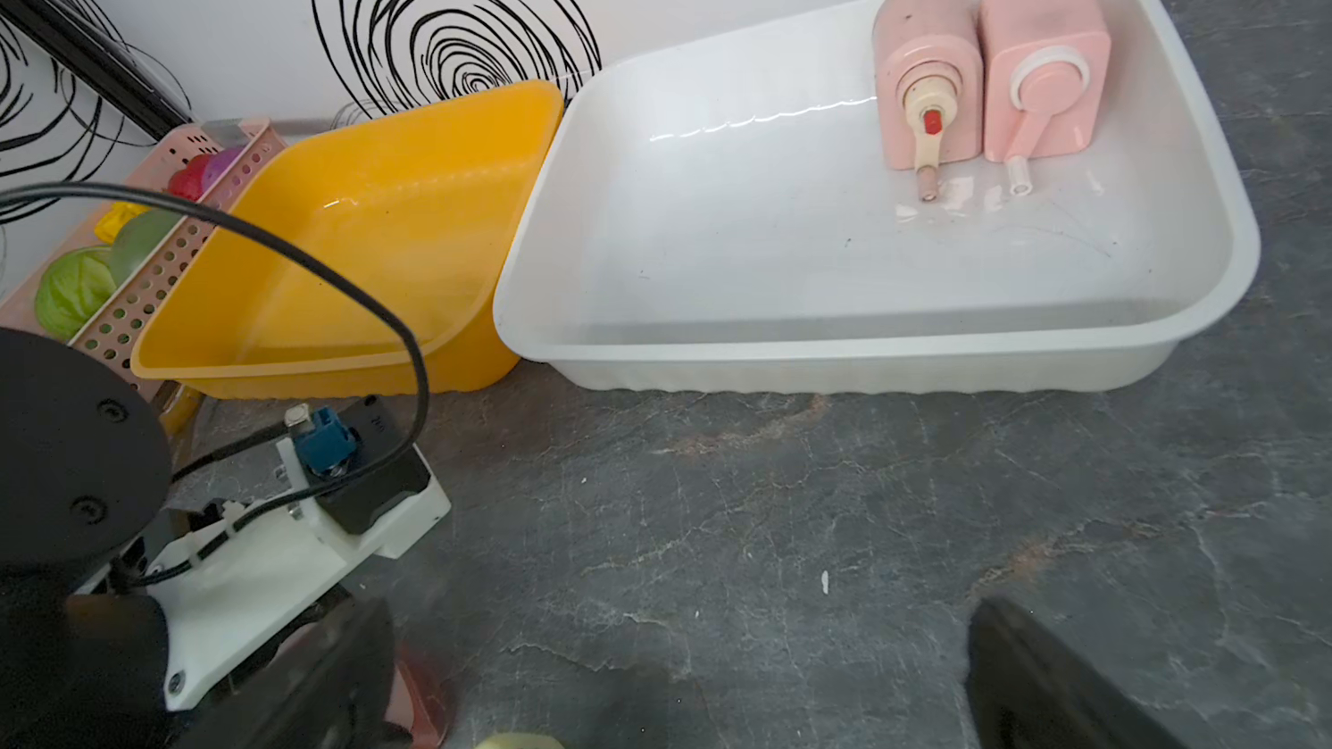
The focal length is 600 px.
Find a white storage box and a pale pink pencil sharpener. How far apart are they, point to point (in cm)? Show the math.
White storage box: pixel (727, 253), depth ≈ 40.1 cm
Pale pink pencil sharpener: pixel (1043, 23), depth ≈ 30.5 cm
Difference in the image plane ≈ 18.6 cm
Depth difference = 40.1 − 30.5 = 9.6 cm
Distance = √(difference in the image plane² + depth difference²) = √(18.6² + 9.6²) = 20.9 cm
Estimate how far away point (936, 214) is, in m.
0.358
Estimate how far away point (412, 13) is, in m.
0.605
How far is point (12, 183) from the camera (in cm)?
64.1
